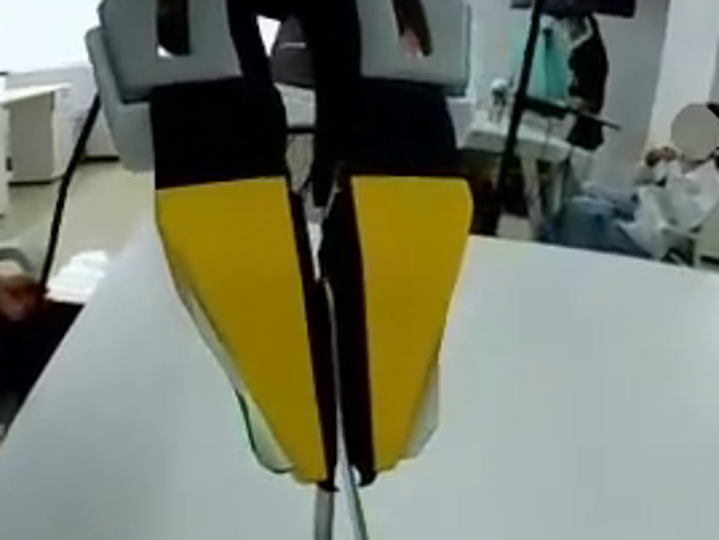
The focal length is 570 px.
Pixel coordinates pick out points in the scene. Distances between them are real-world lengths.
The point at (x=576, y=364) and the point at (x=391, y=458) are 389 mm apart.
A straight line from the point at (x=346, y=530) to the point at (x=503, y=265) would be 440 mm long.
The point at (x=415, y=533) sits 249 mm from the camera.
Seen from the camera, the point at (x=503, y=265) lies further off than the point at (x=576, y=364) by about 202 mm.
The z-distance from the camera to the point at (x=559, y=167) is 2194 mm.
